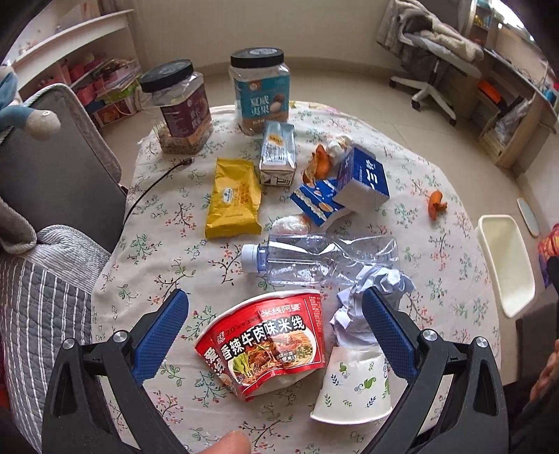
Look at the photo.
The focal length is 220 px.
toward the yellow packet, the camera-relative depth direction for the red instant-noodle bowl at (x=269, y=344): farther
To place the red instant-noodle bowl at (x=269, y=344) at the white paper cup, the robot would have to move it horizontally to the right in the image.
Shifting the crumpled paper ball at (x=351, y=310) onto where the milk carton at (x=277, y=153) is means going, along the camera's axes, 2.5 inches to the left, 7.5 inches up and 5.5 inches forward.
